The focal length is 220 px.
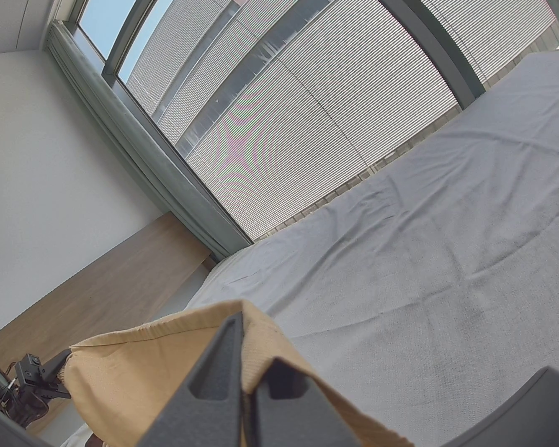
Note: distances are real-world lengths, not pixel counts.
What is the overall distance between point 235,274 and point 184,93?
41.85 inches

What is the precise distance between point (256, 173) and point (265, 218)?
26.6 centimetres

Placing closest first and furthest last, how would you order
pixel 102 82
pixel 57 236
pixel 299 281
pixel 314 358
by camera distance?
1. pixel 314 358
2. pixel 299 281
3. pixel 57 236
4. pixel 102 82

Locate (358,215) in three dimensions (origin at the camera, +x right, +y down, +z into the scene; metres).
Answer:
(0.240, -0.021, 0.653)

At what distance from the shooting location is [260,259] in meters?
0.94

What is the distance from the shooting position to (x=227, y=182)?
4.077 ft

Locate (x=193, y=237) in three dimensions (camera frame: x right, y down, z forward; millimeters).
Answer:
(-549, 97, 1320)

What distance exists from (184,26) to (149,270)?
4.605 ft

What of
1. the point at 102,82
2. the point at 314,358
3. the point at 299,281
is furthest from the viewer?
the point at 102,82

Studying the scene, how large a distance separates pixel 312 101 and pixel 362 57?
304 mm

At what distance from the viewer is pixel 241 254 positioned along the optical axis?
1.20 metres

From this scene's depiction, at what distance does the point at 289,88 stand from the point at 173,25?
83.6 cm

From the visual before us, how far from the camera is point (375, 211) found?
59.5 centimetres

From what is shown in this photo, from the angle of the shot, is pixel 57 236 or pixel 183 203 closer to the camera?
pixel 57 236

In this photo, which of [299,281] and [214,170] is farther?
[214,170]

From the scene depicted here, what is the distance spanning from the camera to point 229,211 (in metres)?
1.33

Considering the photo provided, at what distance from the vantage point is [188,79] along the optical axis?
101.2 centimetres

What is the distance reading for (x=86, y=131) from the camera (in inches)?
41.83

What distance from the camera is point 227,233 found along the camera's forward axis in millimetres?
1260

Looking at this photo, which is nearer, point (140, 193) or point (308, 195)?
point (308, 195)

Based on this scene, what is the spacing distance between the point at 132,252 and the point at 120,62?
137.8 centimetres

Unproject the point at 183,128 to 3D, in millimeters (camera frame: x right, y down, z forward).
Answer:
(-585, -582, 1169)

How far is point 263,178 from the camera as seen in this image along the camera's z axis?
3.817 feet
